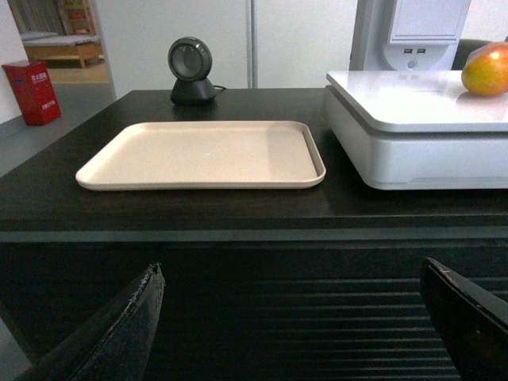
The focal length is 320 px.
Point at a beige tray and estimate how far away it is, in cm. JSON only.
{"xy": [199, 153], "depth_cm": 47.2}
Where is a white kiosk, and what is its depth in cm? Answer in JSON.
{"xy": [413, 32], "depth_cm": 55.2}
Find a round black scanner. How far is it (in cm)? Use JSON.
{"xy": [191, 71], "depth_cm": 67.9}
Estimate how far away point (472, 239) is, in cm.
34.1
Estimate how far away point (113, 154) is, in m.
0.468
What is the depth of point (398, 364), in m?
0.438
